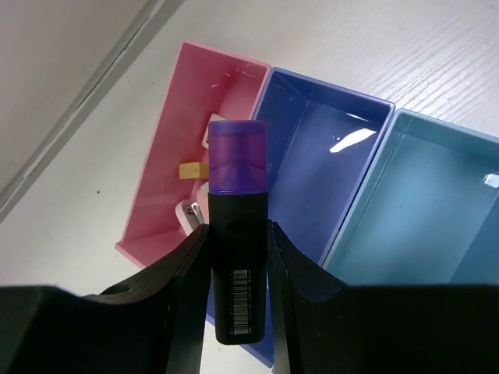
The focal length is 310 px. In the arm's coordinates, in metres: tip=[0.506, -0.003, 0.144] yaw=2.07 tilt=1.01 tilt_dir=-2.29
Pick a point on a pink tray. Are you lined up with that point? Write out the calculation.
Pink tray: pixel (214, 82)
Where the gripper would land if lowered vertically: (308, 218)
Gap right in the picture ≈ -0.067 m
Gap up in the picture ≈ 0.111 m
Picture right, in the arm's axes = (cos(yaw), sin(yaw)) = (cos(2.07), sin(2.07)) = (-0.479, 0.878)
Picture up, in the arm's axes = (-sin(yaw), cos(yaw)) = (-0.878, -0.479)
Move = gap right * picture right + gap up * picture up = -0.067 * (-0.479, 0.878) + 0.111 * (-0.878, -0.479) = (-0.065, -0.112) m
Target = tip + move = (0.506, -0.003) + (-0.065, -0.112) = (0.441, -0.115) m
Distance to move = sqrt((-0.065)^2 + (-0.112)^2) = 0.129 m
Lined up (within 0.02 m)? 0.129 >= 0.02, so no
